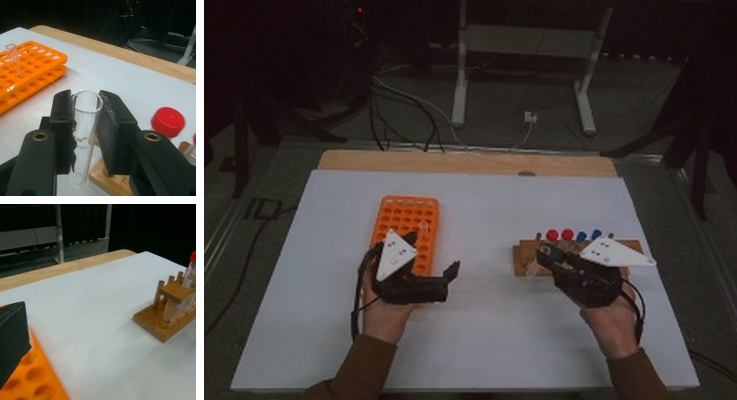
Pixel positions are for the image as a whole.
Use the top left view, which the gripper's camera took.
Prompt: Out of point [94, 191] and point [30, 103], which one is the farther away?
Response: point [30, 103]

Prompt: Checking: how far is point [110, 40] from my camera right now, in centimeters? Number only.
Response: 168.6

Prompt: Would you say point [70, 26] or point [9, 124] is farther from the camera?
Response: point [70, 26]

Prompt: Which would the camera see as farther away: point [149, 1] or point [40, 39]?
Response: point [149, 1]

